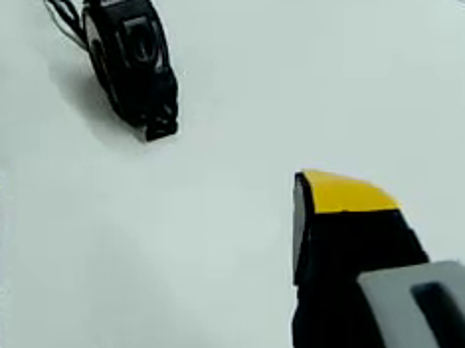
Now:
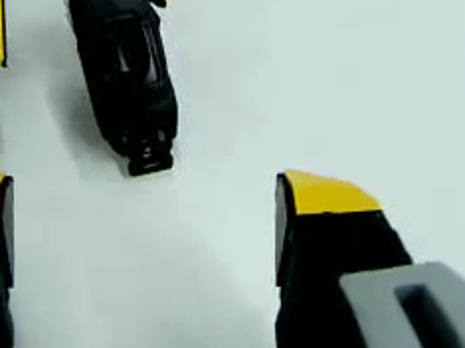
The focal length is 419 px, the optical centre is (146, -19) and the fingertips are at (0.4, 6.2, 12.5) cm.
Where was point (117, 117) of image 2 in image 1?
[133, 96]
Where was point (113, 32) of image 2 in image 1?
[132, 31]
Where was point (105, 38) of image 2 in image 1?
[126, 35]
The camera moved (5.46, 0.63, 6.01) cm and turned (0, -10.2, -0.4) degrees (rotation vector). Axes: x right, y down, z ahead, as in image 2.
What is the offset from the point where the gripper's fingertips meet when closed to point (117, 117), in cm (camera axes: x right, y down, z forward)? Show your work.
Match in image 1: (133, 96)
Lens distortion: small
Without the rotation = (133, 96) rotated by (0, 10.2, 0.4) degrees = (207, 97)
Shift in x = 207 - 117 = 90 px
Pixels from centre = 207 - 146 = 61 px
Depth = (focal length * move right - pixels from centre * move ahead) / shift = (419 * 5.46 - 61 * 6.01) / 90 = (2287.74 - 366.61) / 90 = 1921.13 / 90 = 21.3 cm
Right of the camera ~ -1.5 cm
Down from the camera ~ 7.2 cm
From the fingertips = (right, down, depth) - fingertips = (-1.5, 7.2, 21.3) - (0.4, 6.2, 12.5) = (-1.9, 1.0, 8.8) cm
Between the fingers? no
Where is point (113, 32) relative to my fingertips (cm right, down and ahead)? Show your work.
Match in image 1: (132, 31)
Lens distortion: small
Without the rotation = (132, 31) rotated by (0, 10.2, 0.4) degrees = (207, 32)
Shift in x = 207 - 113 = 94 px
Pixels from centre = 207 - 146 = 61 px
Depth = (focal length * move right - pixels from centre * move ahead) / shift = (419 * 5.46 - 61 * 6.01) / 94 = (2287.74 - 366.61) / 94 = 1921.13 / 94 = 20.4 cm
Right of the camera = (x - centre x) * depth / focal length = (113 - 146) * 20.4 / 419 = -1.6 cm
Down from the camera = (y - centre y) * depth / focal length = (32 - (-19)) * 20.4 / 419 = 2.5 cm
From the fingertips = (right, down, depth) - fingertips = (-1.6, 2.5, 20.4) - (0.4, 6.2, 12.5) = (-2.0, -3.7, 7.9) cm
Between the fingers? no
